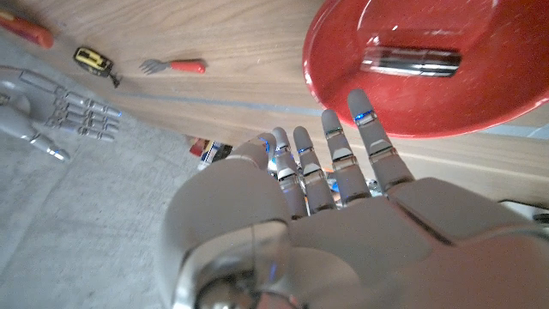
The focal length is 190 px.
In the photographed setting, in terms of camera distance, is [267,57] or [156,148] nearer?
[267,57]

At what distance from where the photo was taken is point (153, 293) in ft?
4.08

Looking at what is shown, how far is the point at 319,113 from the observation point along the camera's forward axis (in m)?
0.32

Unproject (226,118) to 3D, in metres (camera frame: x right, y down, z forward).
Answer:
(-0.129, -0.111, 0.498)

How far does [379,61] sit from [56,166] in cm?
112.7

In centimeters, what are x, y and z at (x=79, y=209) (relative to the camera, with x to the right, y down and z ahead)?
(-86.3, 18.2, 83.7)

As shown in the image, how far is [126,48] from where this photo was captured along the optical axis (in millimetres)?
370

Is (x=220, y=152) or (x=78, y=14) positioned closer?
(x=78, y=14)

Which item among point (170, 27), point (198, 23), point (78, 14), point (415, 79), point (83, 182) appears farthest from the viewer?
point (83, 182)

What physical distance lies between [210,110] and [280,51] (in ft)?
1.00

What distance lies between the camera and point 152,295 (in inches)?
48.61

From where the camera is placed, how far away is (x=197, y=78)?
37.1 cm

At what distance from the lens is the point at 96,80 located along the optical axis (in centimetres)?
62.7

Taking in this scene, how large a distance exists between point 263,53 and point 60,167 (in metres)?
1.00

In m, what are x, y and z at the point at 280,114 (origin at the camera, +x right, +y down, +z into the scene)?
(0.011, -0.089, 0.373)

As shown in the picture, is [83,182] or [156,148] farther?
[156,148]

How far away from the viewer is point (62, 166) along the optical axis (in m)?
0.77

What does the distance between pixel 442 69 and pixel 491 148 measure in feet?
0.54

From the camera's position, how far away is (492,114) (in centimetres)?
15.5

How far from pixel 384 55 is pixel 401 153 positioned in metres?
0.21

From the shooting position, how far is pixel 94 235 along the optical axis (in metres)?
0.90

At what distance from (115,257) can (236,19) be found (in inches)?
50.03

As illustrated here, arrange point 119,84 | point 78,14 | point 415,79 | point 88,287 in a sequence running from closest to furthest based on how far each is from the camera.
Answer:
point 415,79 → point 78,14 → point 119,84 → point 88,287
